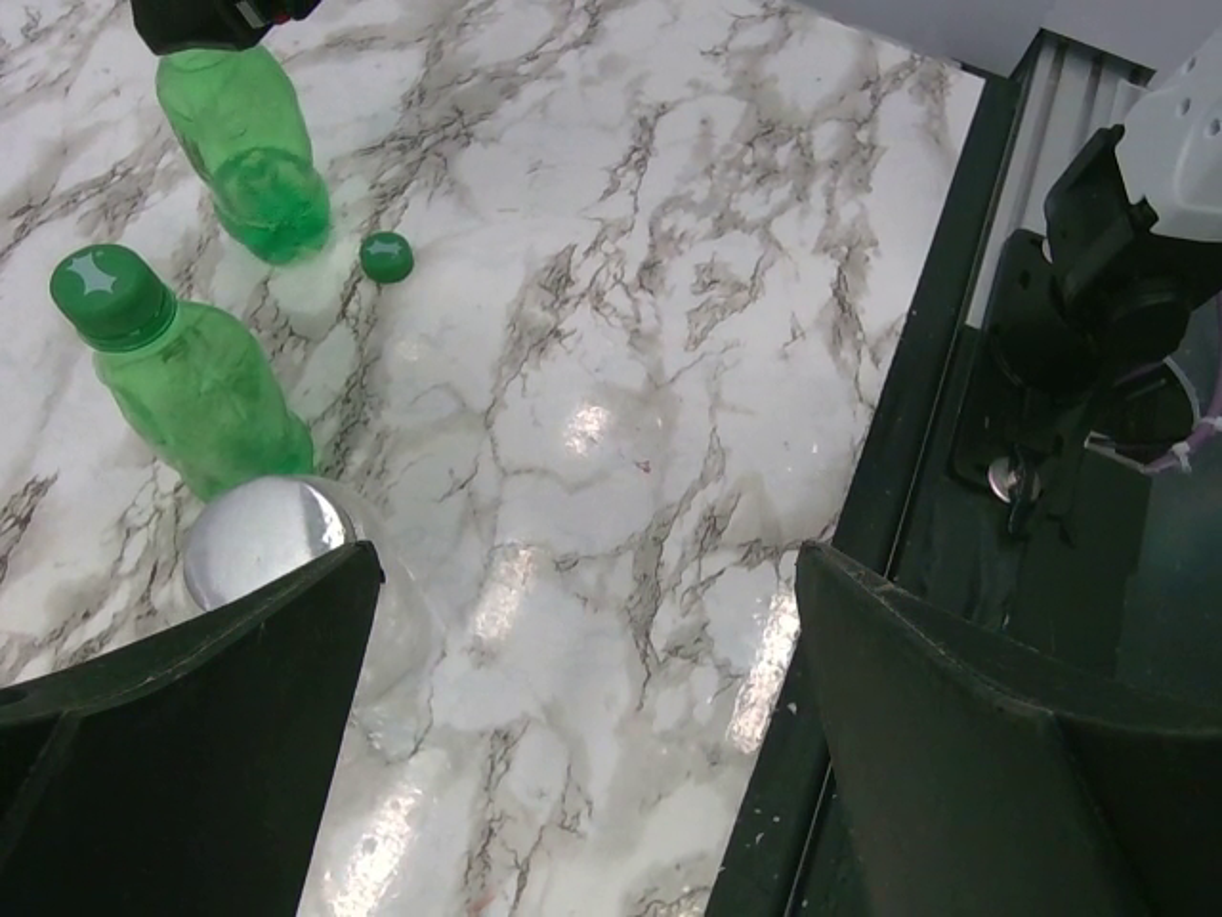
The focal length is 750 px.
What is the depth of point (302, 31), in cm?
51.5
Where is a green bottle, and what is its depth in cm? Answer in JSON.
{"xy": [188, 377], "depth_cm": 27.2}
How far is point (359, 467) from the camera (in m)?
0.39
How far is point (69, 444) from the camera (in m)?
0.38
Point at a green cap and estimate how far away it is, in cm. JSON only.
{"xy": [117, 304], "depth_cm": 23.9}
